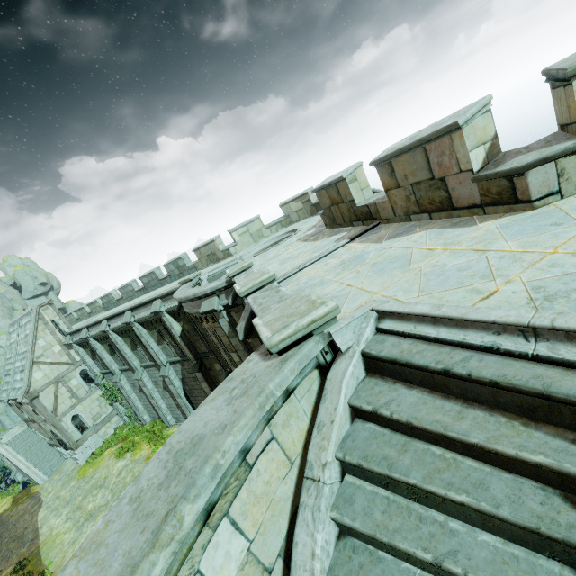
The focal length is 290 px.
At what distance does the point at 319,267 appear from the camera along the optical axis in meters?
6.25

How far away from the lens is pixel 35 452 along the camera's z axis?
1064 inches

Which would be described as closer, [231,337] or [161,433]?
[231,337]

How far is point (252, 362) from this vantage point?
3379 millimetres

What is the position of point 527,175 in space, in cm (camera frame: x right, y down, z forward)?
(307, -145, 369)

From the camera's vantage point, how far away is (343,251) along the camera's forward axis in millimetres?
6520

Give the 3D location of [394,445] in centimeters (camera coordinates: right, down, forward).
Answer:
(95, 140, 256)

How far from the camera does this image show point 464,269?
3279 mm

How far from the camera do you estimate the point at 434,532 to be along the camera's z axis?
2.14 metres

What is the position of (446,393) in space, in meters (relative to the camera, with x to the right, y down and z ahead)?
(1.37, 0.91, 2.48)

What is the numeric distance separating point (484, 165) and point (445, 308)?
302cm

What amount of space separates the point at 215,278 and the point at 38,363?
19963 millimetres

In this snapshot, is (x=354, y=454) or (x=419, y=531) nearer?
(x=419, y=531)

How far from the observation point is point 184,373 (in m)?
20.0

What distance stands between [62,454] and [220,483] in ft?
113

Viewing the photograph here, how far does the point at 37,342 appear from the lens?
79.3ft

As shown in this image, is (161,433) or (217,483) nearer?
(217,483)

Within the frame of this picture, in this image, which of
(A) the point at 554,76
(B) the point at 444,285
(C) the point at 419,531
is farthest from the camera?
(A) the point at 554,76

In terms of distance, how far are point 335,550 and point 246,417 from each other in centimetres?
144

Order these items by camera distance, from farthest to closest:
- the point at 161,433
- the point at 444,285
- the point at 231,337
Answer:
the point at 161,433
the point at 231,337
the point at 444,285

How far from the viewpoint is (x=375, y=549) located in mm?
2436

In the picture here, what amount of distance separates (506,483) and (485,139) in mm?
4409

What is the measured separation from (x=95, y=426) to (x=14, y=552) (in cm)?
852
